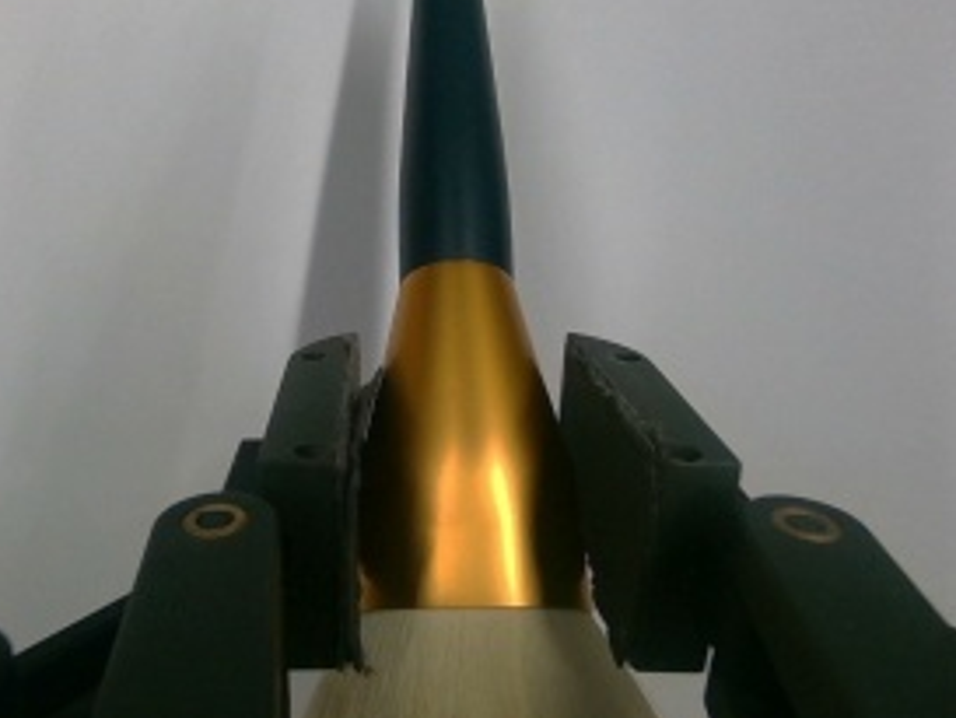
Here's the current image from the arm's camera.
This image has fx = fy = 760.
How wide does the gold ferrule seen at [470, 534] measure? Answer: 21 mm.
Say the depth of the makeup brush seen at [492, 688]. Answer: 63 mm.
